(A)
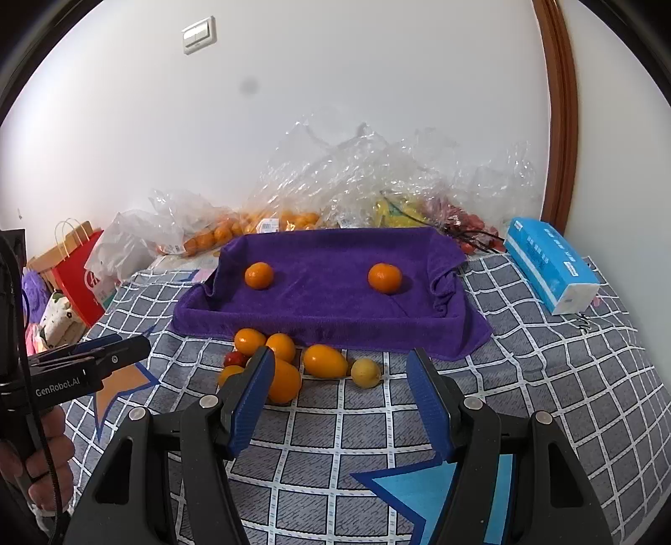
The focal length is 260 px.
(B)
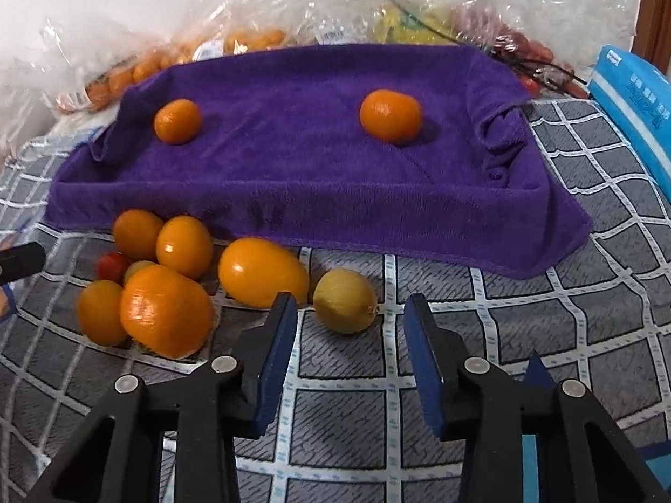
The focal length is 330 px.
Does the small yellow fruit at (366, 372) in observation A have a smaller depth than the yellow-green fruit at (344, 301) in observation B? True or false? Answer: false
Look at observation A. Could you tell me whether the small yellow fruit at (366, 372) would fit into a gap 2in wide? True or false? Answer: true
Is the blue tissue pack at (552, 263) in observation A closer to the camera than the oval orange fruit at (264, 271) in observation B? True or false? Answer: false
